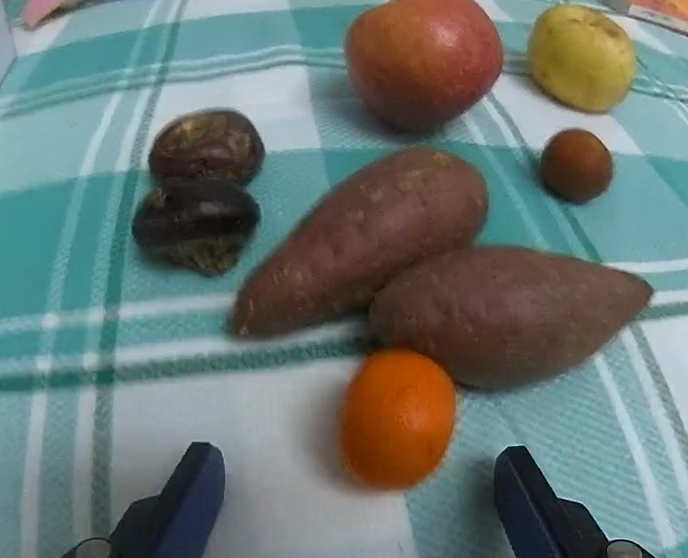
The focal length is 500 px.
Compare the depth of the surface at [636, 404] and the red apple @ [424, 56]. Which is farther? red apple @ [424, 56]
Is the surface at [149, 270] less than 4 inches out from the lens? no
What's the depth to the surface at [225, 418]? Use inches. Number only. 5.0
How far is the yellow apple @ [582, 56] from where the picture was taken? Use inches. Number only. 8.8
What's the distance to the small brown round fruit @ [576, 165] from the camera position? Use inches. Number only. 7.1
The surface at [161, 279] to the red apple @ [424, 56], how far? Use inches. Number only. 4.9
